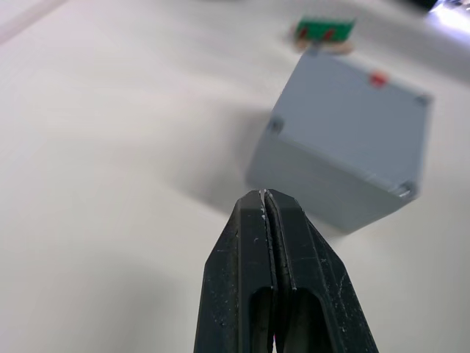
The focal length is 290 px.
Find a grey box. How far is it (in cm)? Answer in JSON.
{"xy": [340, 146], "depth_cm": 13.3}
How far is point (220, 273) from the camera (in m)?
0.061
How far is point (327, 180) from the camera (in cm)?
14.2
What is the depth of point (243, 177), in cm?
18.3
